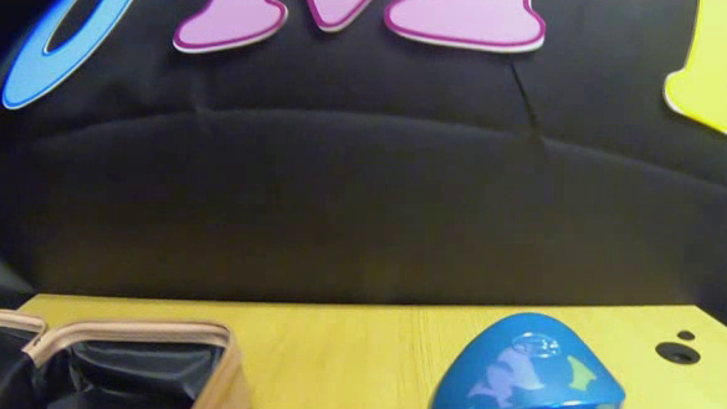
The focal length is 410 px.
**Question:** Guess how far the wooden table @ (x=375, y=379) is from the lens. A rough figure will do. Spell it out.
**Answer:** thirty-two centimetres

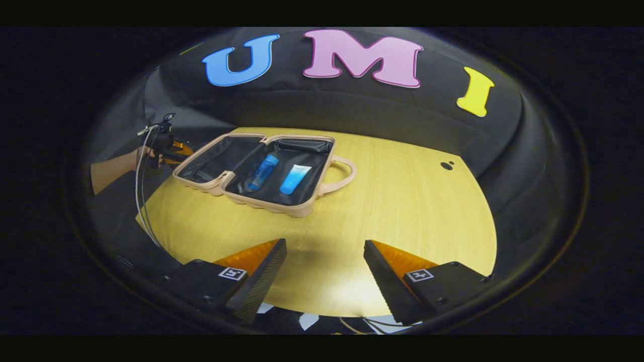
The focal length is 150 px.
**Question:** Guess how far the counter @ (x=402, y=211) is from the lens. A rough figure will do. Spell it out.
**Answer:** thirty-four centimetres

